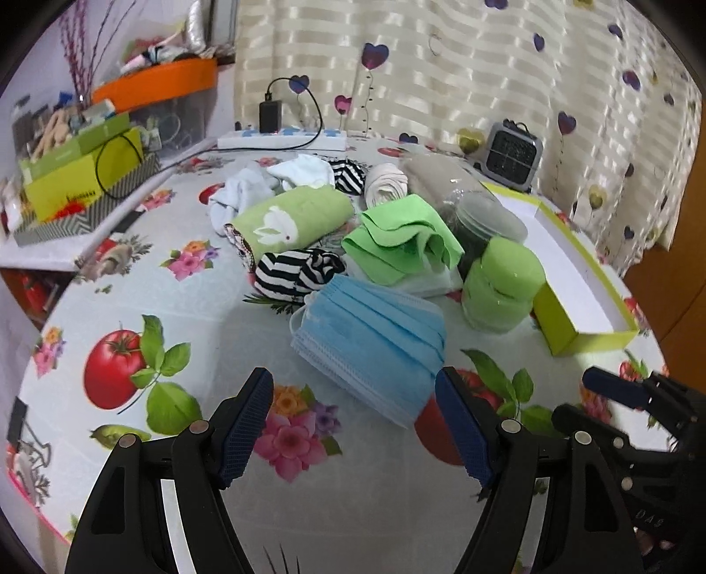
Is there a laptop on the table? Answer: No, there is no laptop on the table.
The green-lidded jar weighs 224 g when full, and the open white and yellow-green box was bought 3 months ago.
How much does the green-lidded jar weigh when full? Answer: The green-lidded jar weighs 224 g when full.
How far back from the lens is the spot at [570, 364] in inches? Digits only. Answer: 7.2
is the camera less than 19 inches away from the cream roll at [386, 186] Answer: yes
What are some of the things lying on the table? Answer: Blue face mask, folded cloths, green-lidded jar, open box, power strip
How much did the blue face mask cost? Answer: The photo can't show what the blue face mask cost.
